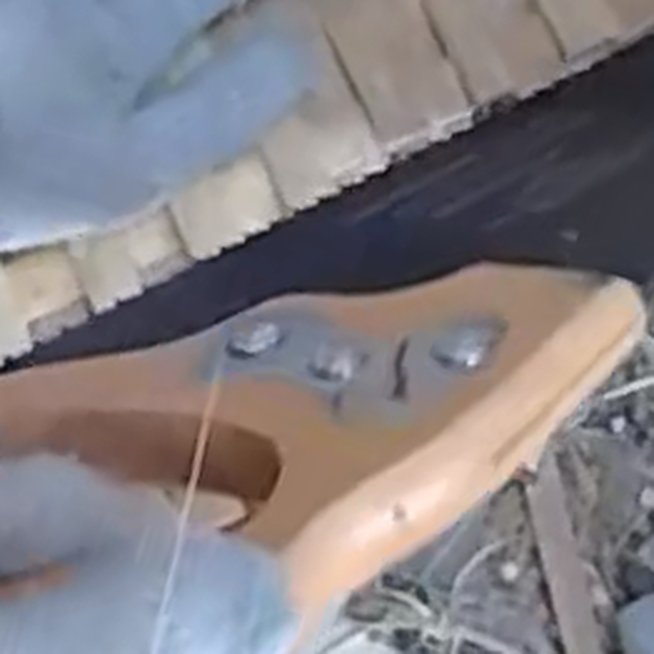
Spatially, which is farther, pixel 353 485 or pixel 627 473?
pixel 627 473

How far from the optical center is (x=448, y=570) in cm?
48.3

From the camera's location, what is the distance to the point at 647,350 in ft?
1.656

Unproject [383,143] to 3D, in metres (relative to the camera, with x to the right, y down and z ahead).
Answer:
(0.016, -0.053, 0.420)

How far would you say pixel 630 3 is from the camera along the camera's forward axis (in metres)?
0.431

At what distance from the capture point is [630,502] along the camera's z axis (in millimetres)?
499

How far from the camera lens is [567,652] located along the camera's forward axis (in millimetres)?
488

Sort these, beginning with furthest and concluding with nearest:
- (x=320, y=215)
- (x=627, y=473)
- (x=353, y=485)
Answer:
(x=627, y=473) > (x=320, y=215) > (x=353, y=485)

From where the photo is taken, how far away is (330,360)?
0.304m

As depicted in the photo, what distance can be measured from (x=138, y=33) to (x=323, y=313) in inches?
3.96

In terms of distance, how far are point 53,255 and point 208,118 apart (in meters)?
0.060

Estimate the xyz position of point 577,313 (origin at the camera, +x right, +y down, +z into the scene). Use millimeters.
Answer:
(51, -3, 301)

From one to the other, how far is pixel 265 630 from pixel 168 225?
20.0 centimetres

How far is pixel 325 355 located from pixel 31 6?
0.134 m

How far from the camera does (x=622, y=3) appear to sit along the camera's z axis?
431 millimetres

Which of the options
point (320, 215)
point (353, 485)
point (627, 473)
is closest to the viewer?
point (353, 485)

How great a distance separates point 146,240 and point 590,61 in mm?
143

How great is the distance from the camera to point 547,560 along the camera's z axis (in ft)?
1.615

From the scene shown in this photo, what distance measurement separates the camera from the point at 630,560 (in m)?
0.496

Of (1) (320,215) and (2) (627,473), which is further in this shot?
(2) (627,473)

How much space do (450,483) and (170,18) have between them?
163 millimetres

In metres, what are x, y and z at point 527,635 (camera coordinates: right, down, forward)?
(0.065, 0.099, 0.487)
